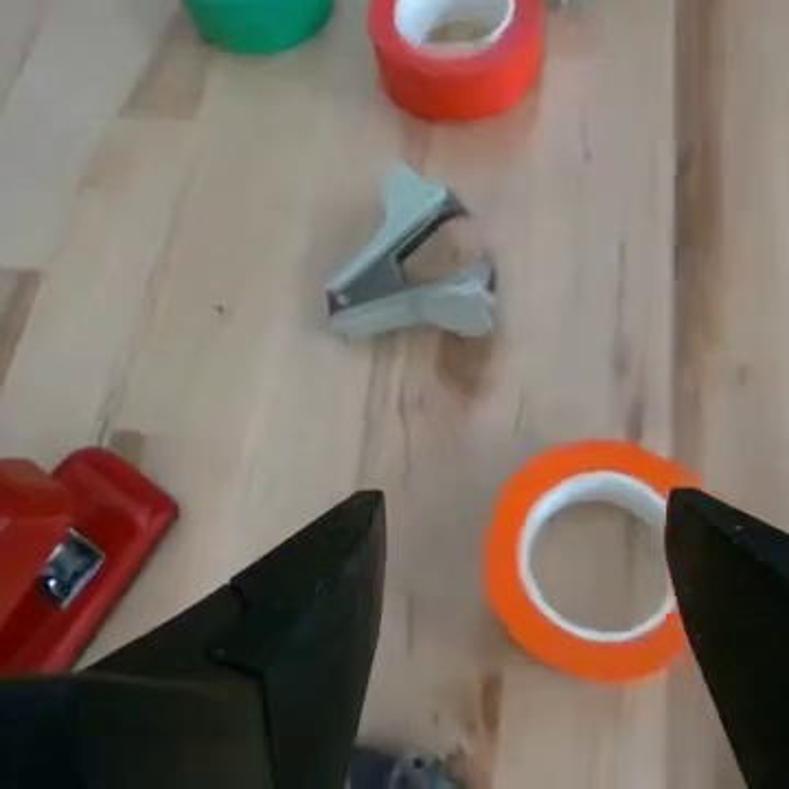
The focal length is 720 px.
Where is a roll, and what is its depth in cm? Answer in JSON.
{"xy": [459, 47], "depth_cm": 24.9}
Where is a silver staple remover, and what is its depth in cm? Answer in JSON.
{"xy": [380, 303], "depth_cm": 22.2}
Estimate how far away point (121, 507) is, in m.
0.207
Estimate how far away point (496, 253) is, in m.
0.245
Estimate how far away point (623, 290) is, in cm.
23.6
